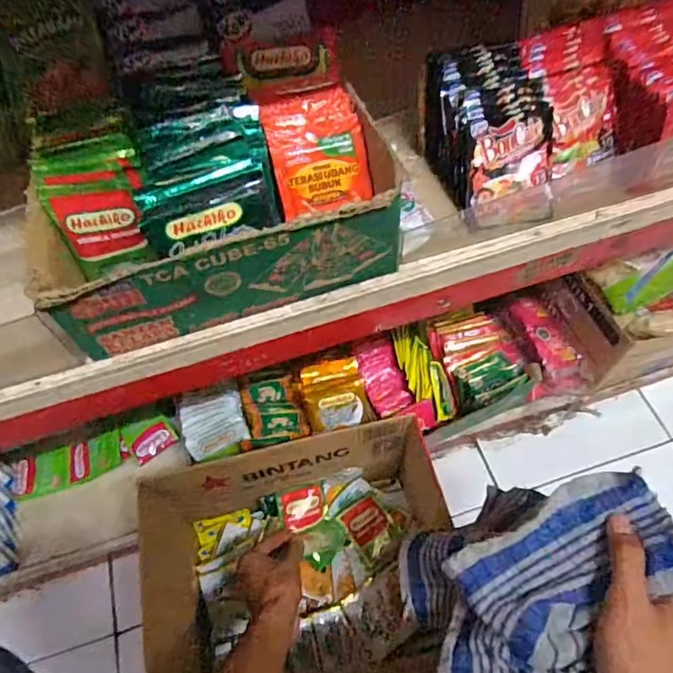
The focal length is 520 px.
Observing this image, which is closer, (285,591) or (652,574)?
(652,574)

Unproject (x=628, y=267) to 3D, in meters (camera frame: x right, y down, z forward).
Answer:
(0.404, -0.095, 0.725)

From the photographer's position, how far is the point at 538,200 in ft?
1.446

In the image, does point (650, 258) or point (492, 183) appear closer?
point (492, 183)

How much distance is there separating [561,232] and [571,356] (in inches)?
16.21

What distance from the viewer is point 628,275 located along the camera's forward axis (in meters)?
0.727

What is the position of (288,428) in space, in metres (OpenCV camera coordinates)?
(-0.067, 0.127, 0.723)

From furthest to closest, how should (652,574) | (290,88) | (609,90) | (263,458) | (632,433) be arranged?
(632,433), (263,458), (609,90), (290,88), (652,574)

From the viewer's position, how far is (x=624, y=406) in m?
0.864

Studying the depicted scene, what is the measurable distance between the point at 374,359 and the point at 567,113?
45.0 cm

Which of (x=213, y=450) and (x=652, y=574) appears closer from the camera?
(x=652, y=574)

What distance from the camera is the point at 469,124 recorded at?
42.3 centimetres

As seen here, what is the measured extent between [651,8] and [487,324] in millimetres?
459

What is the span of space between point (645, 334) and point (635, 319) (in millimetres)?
47

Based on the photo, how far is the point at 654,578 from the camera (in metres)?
0.345

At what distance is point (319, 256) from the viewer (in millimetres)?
380

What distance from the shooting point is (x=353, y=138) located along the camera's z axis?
0.409 metres

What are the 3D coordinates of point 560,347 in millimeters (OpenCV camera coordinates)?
(346, 17, 809)

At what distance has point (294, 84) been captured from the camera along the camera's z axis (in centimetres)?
40.5

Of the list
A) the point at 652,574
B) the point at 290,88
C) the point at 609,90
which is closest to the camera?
the point at 652,574

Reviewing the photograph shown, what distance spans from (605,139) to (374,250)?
0.770 feet

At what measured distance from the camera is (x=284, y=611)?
51.7 centimetres

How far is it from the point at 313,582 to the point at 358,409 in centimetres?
24.4
